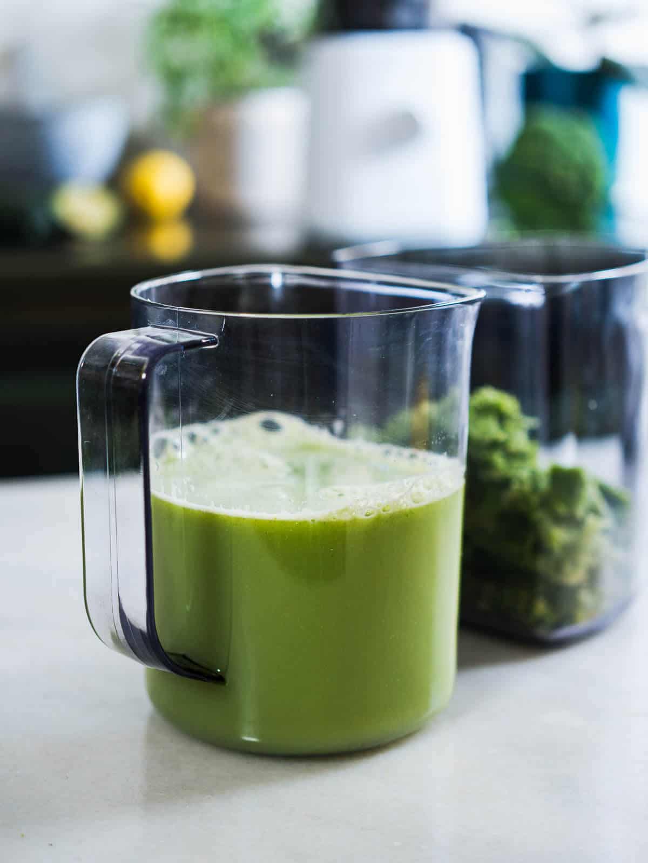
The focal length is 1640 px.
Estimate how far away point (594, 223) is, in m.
1.21
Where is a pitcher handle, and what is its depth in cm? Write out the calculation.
Position in the image: (123, 489)
Edge pixels: (121, 334), (132, 658)
Span in pixels = √((132 − 121)² + (658 − 334)²) = 324 px
Actual span ≈ 9.3 cm
Distance from the camera = focal length × actual span / span in pixels = 1640 × 9.3 / 324 = 47.1 cm
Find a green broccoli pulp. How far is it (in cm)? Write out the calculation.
Position in the image: (535, 528)
Edge pixels: (482, 388), (572, 625)
Span in pixels = √((572 − 482)² + (625 − 388)²) = 254 px
Actual span ≈ 8.7 cm
Distance from the camera = focal length × actual span / span in pixels = 1640 × 8.7 / 254 = 56.2 cm
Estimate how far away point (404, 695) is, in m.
0.50
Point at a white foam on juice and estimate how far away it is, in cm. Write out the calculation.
Position in the image: (294, 471)
Edge pixels: (151, 461), (462, 482)
Span in pixels = √((462 − 151)² + (482 − 461)²) = 312 px
Actual span ≈ 9.7 cm
Distance from the camera = focal length × actual span / span in pixels = 1640 × 9.7 / 312 = 51.0 cm
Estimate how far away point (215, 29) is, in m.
1.43
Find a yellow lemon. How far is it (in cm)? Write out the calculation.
Position in the image: (160, 184)
Edge pixels: (133, 161), (186, 208)
Span in pixels = √((186 − 133)² + (208 − 161)²) = 71 px
Actual span ≈ 6.2 cm
Distance from the camera = focal length × actual span / span in pixels = 1640 × 6.2 / 71 = 143.2 cm
